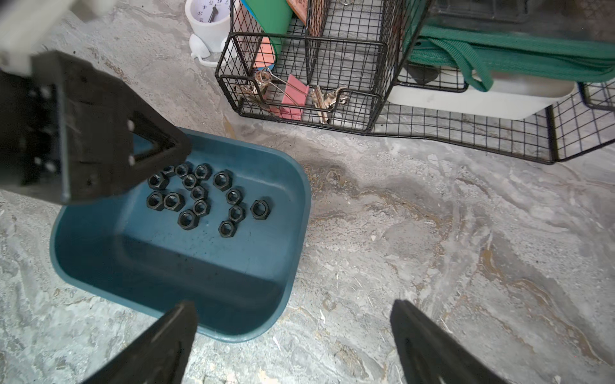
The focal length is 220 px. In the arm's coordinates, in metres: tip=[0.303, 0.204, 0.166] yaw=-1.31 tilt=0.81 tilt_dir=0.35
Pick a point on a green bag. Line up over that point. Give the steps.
Green bag: at (522, 60)
Where the gripper would land: (309, 287)
Offset right in the picture ≈ 0.185 m
Offset up in the picture ≈ 0.175 m
Picture right, in the arm's axes = (cos(yaw), sin(yaw)) = (cos(-1.31), sin(-1.31)) = (0.258, -0.966)
Picture up, in the arm's axes = (-sin(yaw), cos(yaw)) = (0.966, 0.258)
Move = offset right × picture right + offset up × picture up = 0.185 × (0.258, -0.966) + 0.175 × (0.966, 0.258) = (0.217, -0.134) m
Goal = tip + move = (0.303, 0.204) + (0.217, -0.134) = (0.520, 0.070) m
Length of the move = √(0.217² + (-0.134)²) = 0.255 m
Lined up before moving (within 0.02 m)? 0.255 ≥ 0.02, so no
